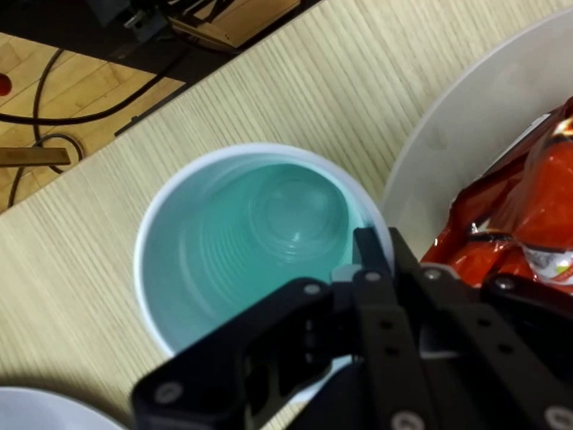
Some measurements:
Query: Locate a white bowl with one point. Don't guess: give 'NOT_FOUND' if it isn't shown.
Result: <438, 162>
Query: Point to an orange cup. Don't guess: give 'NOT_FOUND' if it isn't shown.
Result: NOT_FOUND
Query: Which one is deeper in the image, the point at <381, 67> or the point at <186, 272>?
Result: point at <381, 67>
